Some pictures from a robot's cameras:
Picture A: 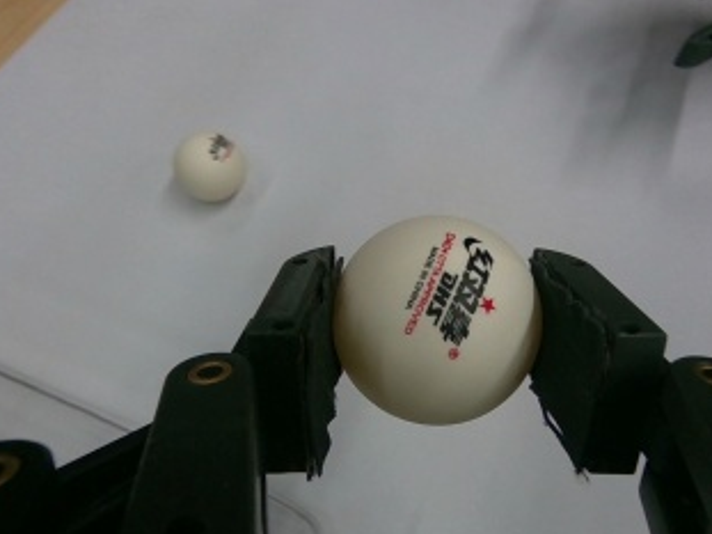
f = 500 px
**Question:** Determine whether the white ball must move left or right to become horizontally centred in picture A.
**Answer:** Right.

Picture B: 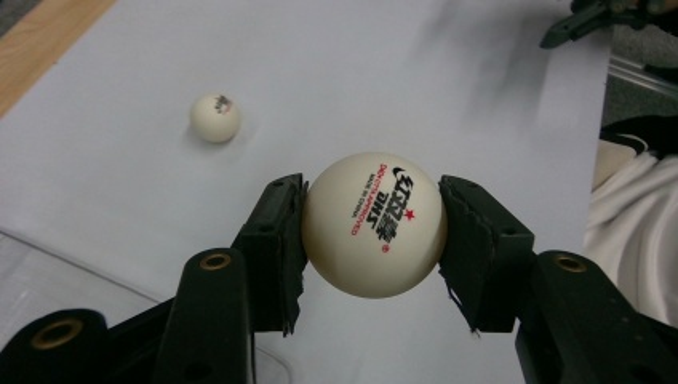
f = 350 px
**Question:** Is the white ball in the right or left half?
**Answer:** Left.

